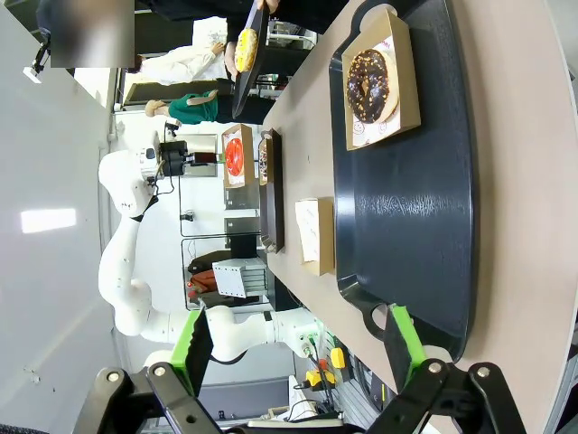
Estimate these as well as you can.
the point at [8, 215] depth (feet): 5.8
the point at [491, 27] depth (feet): 0.7
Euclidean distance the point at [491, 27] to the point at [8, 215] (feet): 9.0
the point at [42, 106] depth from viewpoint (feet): 7.2
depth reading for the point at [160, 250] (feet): 13.9
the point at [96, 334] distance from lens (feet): 10.5
